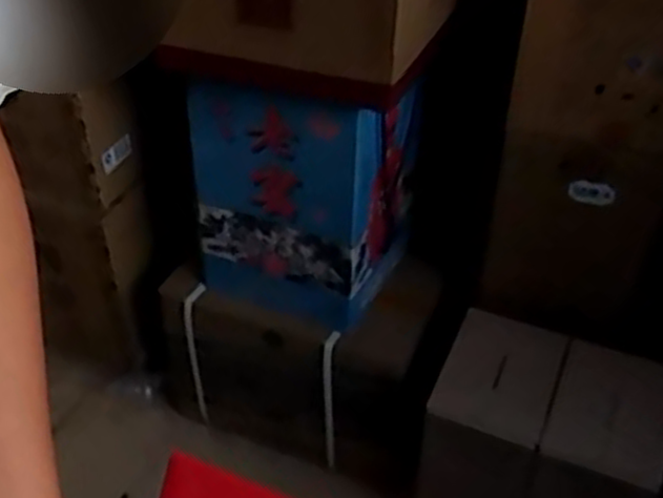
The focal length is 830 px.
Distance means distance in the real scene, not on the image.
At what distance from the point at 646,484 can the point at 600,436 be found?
84 millimetres

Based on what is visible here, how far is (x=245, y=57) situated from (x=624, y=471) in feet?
2.458

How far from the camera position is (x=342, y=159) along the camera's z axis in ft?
3.711

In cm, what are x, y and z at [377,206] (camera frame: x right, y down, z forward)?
(7.2, -6.7, 131.2)

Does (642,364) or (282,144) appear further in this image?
(642,364)

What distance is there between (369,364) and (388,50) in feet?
2.027

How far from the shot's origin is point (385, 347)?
1.386 meters

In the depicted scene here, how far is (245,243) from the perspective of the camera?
1.322m

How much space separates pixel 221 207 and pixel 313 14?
0.415 meters

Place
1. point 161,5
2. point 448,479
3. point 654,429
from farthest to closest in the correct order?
point 448,479
point 654,429
point 161,5

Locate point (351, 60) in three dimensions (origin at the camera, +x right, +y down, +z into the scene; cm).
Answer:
(2.2, -21.3, 94.8)

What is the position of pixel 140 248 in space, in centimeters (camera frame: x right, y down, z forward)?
(-33.5, -0.1, 144.3)

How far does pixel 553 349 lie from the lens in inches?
52.37

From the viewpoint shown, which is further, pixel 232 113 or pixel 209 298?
pixel 209 298

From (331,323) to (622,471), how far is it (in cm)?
47.2

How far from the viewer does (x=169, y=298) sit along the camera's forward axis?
141.2cm

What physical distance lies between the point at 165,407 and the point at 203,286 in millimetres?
348

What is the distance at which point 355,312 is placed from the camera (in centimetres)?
134.5

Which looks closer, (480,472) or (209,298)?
(480,472)

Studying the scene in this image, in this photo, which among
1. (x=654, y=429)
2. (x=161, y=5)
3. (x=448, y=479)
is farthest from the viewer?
(x=448, y=479)

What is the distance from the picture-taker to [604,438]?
1.168m

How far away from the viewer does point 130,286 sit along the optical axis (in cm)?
146.3

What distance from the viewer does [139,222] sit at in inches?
56.08
